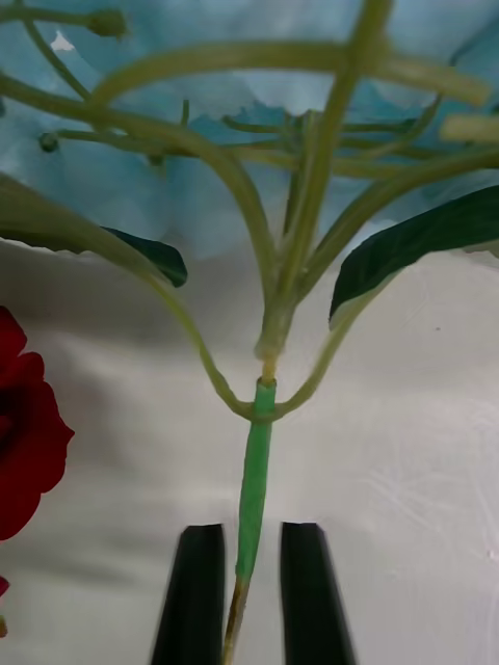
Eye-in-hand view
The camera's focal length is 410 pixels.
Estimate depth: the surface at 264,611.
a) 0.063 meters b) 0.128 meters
b
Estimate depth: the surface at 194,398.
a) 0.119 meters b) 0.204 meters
a
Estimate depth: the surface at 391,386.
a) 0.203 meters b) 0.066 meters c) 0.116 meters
c
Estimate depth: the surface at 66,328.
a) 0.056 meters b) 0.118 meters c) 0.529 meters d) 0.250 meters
b
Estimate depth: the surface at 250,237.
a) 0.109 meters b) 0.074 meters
a
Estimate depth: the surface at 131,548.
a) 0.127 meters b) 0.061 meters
a
